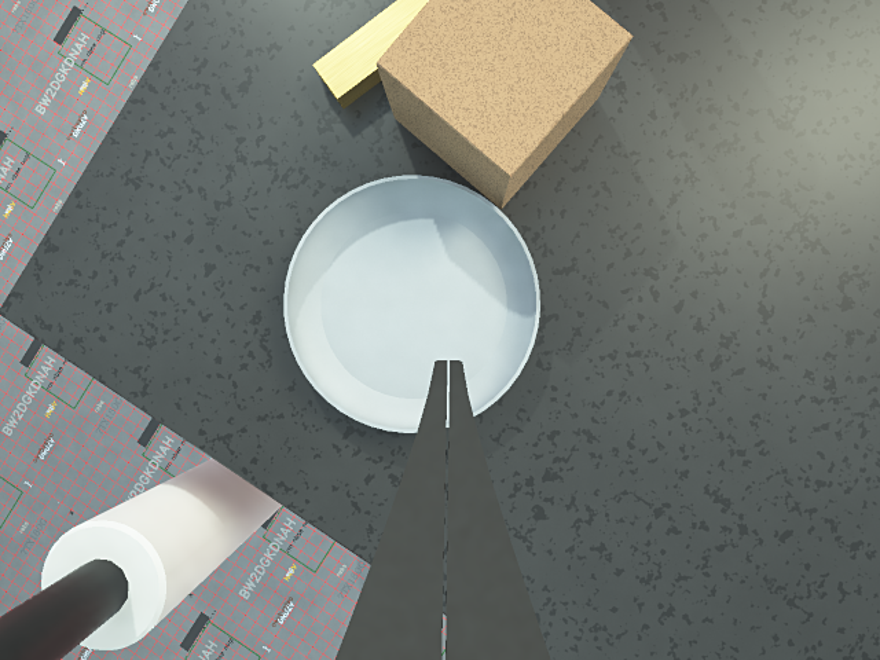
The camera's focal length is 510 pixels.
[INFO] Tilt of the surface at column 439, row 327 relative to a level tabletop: 0 deg
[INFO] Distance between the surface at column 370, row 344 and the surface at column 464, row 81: 176mm
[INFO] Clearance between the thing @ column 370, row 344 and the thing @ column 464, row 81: 5mm
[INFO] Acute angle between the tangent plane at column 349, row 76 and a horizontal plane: 0 deg
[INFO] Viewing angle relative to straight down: 3 deg
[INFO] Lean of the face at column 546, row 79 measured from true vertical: 90 deg
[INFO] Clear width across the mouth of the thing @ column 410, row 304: 166mm
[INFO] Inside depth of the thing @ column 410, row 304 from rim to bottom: 17mm
